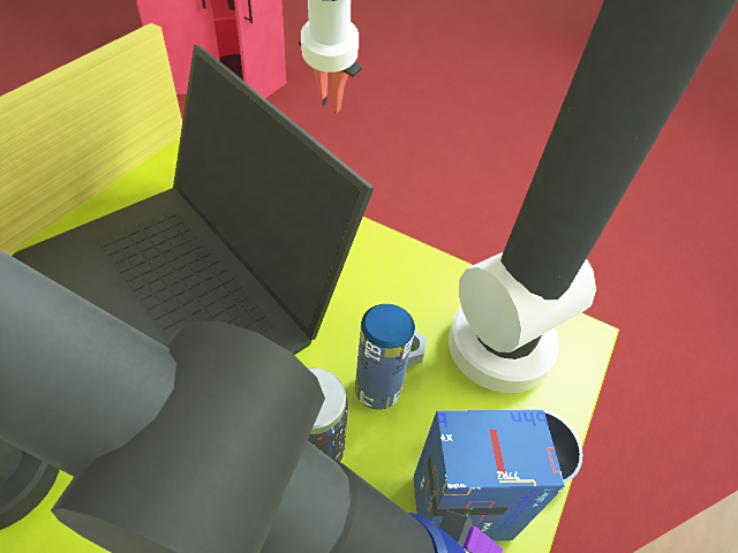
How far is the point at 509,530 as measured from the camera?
498 mm

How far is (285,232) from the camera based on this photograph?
0.64 meters

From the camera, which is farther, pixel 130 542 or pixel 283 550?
pixel 283 550

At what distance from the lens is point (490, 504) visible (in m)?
0.44

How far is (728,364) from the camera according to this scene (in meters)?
1.57

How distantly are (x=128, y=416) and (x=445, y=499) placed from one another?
28.4 centimetres

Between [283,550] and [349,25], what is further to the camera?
[349,25]

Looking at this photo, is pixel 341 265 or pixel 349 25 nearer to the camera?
pixel 341 265

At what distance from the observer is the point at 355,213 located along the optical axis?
0.55 m

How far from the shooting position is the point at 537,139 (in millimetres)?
2254

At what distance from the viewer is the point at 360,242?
0.78 meters

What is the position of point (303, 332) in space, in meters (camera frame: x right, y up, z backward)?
(-0.079, -0.068, -0.655)

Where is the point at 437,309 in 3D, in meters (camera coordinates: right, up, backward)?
(0.090, -0.043, -0.707)

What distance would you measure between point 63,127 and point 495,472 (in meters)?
0.68

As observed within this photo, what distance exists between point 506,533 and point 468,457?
5.56 inches

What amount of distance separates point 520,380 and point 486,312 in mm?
99

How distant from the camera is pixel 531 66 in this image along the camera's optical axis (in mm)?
2668
